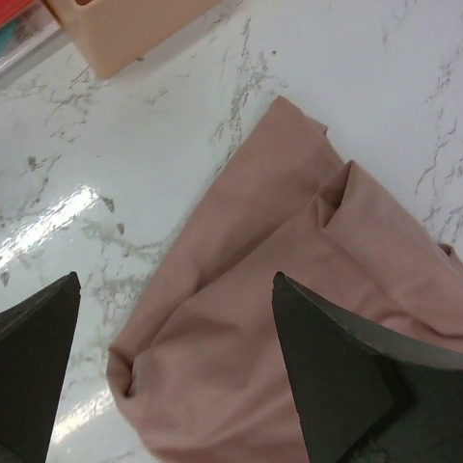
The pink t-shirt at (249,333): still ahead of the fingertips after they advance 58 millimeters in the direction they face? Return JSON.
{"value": false}
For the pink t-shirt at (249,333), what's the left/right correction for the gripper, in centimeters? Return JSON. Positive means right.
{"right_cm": 5.2}
